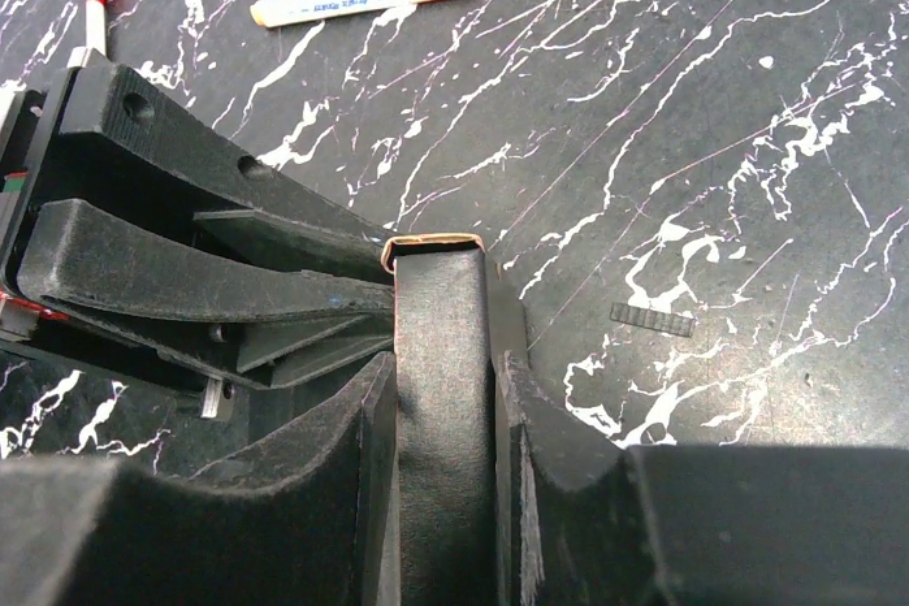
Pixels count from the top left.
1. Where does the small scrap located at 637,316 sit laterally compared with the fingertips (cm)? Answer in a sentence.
Compared with the fingertips, the small scrap located at 637,316 sits off to the side by 6.8 cm to the right.
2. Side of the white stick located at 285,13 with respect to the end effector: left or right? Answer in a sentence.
With respect to the fingers, the white stick located at 285,13 is located on the left.
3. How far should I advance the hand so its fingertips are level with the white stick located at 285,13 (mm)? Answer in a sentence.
For the fingertips to be even with the white stick located at 285,13, the arm must advance 224 mm.
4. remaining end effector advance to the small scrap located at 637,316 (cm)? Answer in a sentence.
The fingertips would come level with the small scrap located at 637,316 after a forward move of 4.5 cm.
